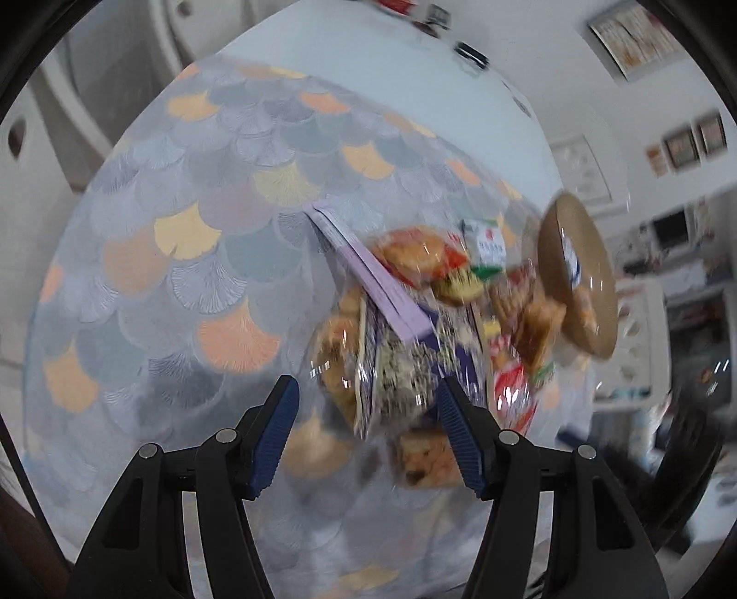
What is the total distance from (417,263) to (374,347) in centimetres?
7.9

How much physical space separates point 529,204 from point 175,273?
487mm

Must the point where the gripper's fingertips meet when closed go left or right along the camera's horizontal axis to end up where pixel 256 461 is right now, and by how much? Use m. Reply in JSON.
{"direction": "left", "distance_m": 0.031}

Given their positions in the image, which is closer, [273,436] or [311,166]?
[273,436]

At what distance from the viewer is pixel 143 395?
0.133 metres

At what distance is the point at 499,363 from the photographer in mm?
217

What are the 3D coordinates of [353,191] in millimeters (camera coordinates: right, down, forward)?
(-11, -101, 231)

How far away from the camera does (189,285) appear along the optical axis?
6.30 inches

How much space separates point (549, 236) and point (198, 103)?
0.417 m

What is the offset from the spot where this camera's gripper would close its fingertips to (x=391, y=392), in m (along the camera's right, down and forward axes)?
(0.014, 0.010, 0.015)

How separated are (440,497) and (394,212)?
26.2cm

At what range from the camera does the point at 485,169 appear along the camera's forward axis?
352 mm

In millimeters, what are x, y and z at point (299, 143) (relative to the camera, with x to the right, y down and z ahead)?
(-60, -148, 218)

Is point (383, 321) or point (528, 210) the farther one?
point (528, 210)

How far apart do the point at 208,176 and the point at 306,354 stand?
6.14 inches

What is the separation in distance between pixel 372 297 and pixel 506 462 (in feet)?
0.403

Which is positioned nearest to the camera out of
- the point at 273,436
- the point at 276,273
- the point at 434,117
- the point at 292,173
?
the point at 273,436

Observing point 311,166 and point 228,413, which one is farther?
point 311,166

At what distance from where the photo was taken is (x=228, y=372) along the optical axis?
16.1 cm

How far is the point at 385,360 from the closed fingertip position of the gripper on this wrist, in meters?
0.026

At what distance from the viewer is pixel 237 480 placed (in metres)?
0.061

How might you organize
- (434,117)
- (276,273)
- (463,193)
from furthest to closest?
(434,117)
(463,193)
(276,273)

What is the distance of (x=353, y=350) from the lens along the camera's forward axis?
16.1 cm

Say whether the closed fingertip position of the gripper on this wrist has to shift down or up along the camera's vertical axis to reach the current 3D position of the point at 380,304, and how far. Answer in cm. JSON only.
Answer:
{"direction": "up", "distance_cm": 3.7}

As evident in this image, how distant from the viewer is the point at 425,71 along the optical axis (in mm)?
383

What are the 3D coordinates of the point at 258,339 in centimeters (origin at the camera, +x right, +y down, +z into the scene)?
(-7.0, 2.0, 17.4)

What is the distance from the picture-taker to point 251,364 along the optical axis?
6.64 inches
